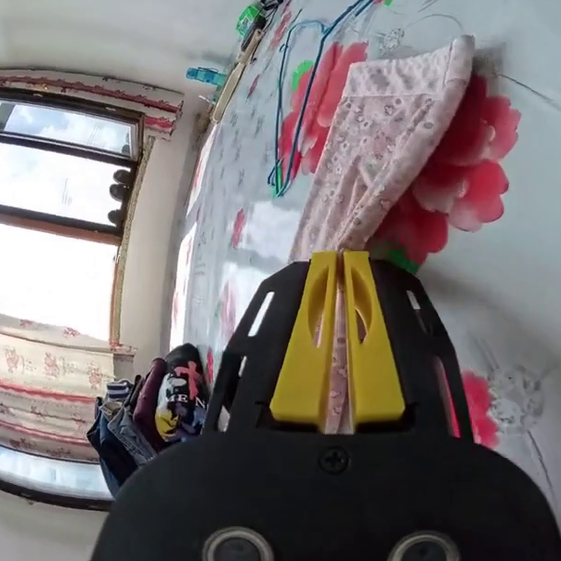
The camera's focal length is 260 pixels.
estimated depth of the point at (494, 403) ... 8 cm.
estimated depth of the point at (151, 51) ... 99 cm.
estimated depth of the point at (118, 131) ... 127 cm.
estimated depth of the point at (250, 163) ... 47 cm.
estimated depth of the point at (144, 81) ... 122 cm.
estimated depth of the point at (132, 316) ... 151 cm.
